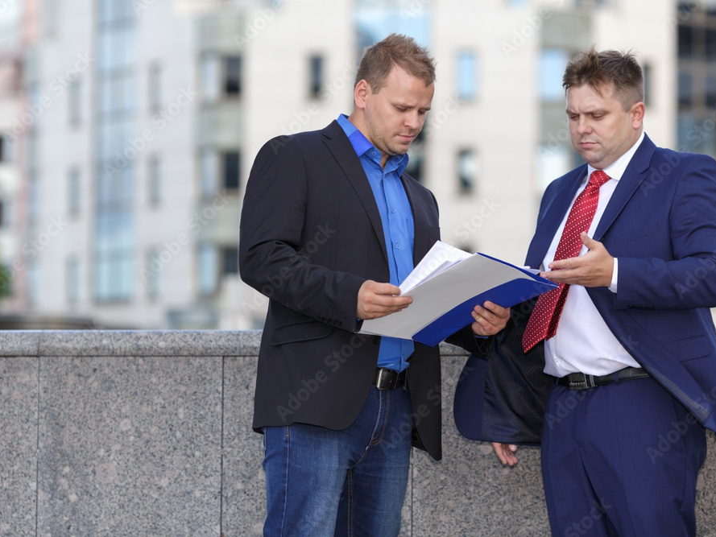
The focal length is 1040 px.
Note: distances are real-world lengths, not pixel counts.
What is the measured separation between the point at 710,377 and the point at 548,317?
575 mm

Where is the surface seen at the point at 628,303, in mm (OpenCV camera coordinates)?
(864, 111, 3326)

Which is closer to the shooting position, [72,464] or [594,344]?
[594,344]

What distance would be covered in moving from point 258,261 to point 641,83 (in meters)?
1.51

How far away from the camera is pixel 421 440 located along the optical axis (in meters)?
3.76

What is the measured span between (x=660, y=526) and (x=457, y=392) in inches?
40.1

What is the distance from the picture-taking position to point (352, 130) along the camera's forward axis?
12.2ft

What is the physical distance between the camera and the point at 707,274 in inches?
130

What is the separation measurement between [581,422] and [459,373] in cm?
122

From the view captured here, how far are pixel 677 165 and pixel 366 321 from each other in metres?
1.21

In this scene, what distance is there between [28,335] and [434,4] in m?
28.5

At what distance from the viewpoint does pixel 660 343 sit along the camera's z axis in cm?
348

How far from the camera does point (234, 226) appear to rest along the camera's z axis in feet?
108

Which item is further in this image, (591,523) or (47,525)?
(47,525)

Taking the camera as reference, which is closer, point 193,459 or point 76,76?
point 193,459

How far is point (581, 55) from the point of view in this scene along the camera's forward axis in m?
3.71

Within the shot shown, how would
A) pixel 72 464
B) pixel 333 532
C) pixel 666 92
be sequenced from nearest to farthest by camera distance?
1. pixel 333 532
2. pixel 72 464
3. pixel 666 92

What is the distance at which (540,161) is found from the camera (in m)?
31.1

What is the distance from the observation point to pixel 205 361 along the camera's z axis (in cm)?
481

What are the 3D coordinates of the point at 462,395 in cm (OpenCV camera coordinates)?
(41, 50, 411)

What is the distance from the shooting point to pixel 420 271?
325cm

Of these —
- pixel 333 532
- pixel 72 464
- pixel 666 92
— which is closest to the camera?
pixel 333 532

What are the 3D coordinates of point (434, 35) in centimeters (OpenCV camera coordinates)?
(234, -713, 3182)
